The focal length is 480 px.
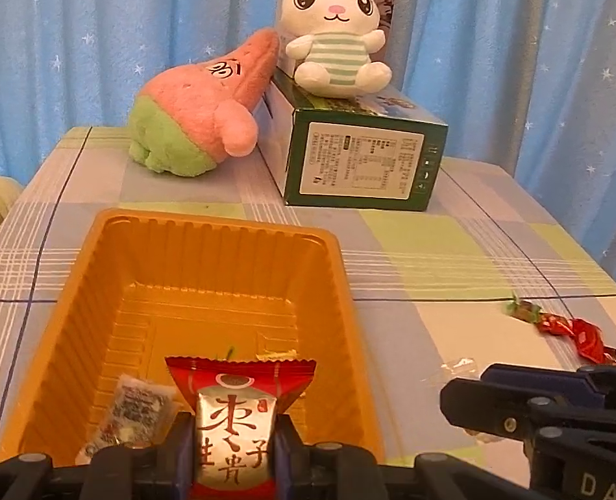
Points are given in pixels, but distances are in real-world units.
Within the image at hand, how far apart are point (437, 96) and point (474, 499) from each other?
97.8 centimetres

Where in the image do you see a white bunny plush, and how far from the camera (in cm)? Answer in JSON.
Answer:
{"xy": [333, 36], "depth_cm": 54.9}

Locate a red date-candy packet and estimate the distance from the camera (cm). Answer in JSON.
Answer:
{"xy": [234, 448], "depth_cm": 13.1}

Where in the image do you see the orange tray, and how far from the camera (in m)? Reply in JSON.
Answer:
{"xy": [333, 312], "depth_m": 0.374}

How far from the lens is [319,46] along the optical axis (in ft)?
1.810

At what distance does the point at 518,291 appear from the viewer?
1.816ft

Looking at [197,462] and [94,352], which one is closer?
[197,462]

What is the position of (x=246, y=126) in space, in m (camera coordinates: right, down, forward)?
(-0.072, -0.153, 0.580)

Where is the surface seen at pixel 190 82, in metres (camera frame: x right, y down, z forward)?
(-0.145, -0.220, 0.590)

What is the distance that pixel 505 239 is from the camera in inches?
25.76

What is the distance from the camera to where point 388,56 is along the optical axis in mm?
799

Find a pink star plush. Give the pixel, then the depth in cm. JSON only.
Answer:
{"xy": [200, 104], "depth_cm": 58.1}

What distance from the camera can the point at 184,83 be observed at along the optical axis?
58.9cm

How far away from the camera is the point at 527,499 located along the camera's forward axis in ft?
0.241

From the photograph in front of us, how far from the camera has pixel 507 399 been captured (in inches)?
6.26

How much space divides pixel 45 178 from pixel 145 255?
0.268 meters

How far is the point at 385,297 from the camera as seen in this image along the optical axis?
49.3 centimetres

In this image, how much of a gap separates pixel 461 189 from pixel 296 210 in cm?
32.1

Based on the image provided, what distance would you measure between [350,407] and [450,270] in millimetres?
306

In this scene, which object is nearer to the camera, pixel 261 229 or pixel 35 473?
pixel 35 473

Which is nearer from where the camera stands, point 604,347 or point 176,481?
point 176,481
